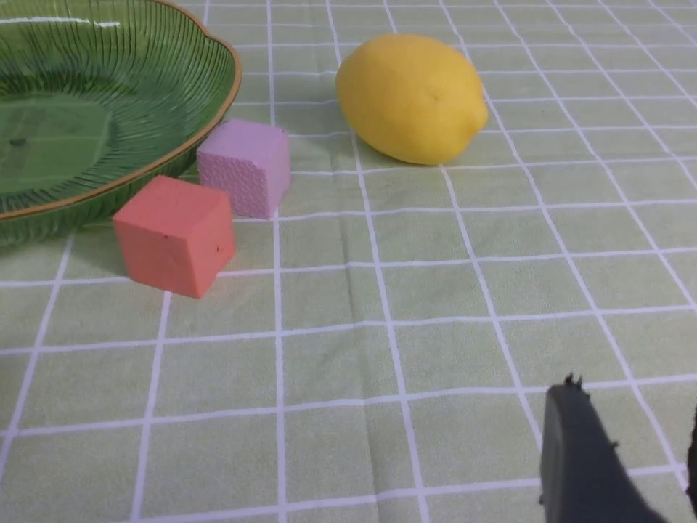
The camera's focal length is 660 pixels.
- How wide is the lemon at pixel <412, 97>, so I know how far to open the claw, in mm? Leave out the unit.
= 83
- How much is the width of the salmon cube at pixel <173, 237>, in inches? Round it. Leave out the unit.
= 2
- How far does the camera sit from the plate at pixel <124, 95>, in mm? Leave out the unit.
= 419
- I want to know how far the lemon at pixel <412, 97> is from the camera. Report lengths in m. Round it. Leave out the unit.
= 0.35
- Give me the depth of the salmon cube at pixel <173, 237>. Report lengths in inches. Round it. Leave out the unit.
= 11
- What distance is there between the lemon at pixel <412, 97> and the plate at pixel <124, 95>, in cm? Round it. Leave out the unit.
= 19
